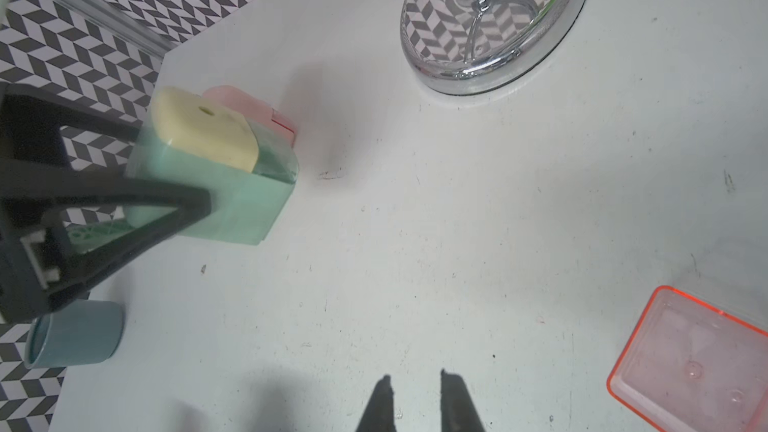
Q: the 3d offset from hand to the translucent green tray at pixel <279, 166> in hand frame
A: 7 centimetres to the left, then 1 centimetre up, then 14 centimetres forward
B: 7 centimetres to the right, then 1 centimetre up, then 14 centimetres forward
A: A
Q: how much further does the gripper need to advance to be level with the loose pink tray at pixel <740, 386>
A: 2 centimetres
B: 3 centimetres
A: B
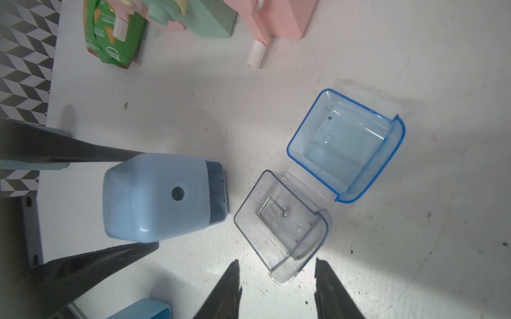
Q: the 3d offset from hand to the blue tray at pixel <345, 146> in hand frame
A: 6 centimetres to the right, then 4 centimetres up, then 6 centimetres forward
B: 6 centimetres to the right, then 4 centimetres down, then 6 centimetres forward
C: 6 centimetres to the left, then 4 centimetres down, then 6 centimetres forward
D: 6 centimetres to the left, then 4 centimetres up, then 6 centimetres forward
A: A
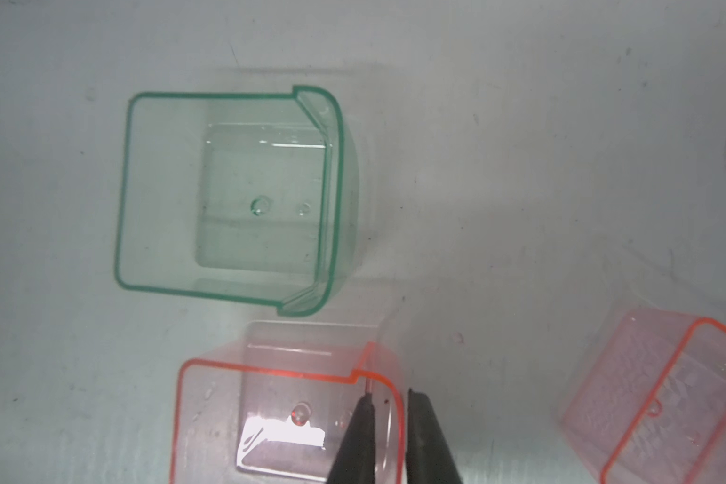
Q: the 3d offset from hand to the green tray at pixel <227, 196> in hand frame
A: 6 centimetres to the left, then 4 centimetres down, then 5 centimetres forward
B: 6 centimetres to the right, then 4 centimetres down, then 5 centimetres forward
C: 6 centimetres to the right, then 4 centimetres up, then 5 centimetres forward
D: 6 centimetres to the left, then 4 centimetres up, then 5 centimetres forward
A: D
